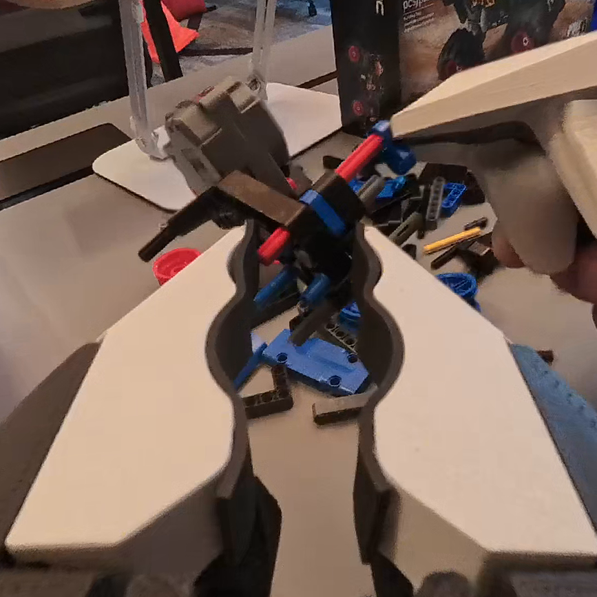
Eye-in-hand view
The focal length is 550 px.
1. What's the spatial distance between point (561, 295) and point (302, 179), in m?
It's about 0.193 m.
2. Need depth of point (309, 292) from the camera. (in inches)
Its depth is about 6.0 in.
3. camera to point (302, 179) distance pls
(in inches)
About 6.4 in from the camera.
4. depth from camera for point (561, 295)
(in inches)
I'd say 11.5 in.
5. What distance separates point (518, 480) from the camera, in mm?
Around 71 mm.
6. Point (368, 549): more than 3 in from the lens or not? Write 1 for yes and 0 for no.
1
